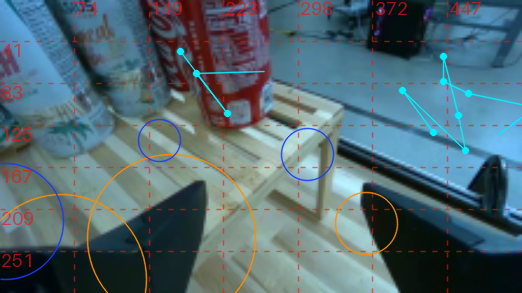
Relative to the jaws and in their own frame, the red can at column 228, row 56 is 35 millimetres to the left, 50 millimetres up and 89 millimetres forward.
